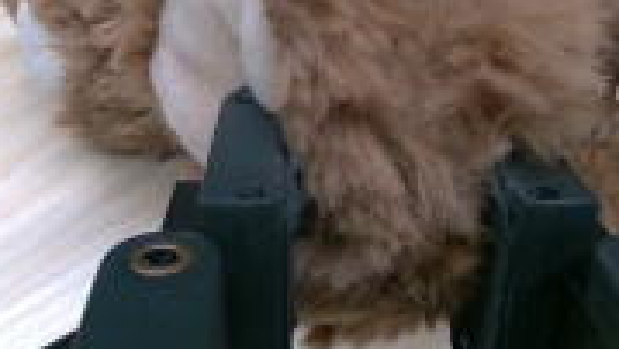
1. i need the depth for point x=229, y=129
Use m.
0.092 meters
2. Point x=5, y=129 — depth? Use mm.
249 millimeters
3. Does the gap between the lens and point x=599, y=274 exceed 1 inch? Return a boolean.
True
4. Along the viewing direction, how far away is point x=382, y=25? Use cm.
8.9 centimeters
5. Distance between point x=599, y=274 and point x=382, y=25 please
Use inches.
1.5 inches
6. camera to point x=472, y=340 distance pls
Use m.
0.091 meters
